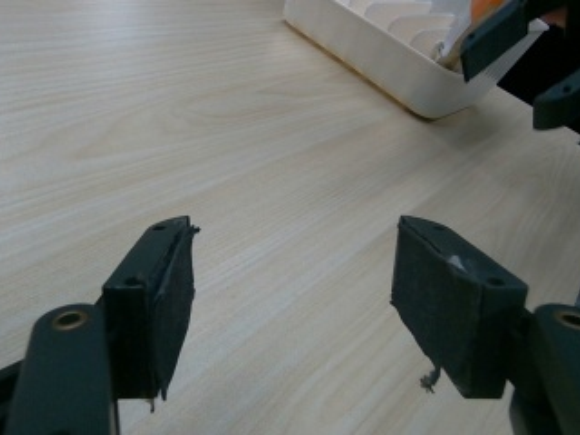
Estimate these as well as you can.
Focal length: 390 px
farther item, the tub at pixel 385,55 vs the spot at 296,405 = The tub at pixel 385,55.
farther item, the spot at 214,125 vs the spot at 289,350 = The spot at 214,125.
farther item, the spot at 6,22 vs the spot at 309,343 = The spot at 6,22.
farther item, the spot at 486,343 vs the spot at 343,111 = The spot at 343,111.
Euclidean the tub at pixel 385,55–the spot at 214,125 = 19.3 centimeters.
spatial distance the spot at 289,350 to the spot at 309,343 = 1.1 centimeters.
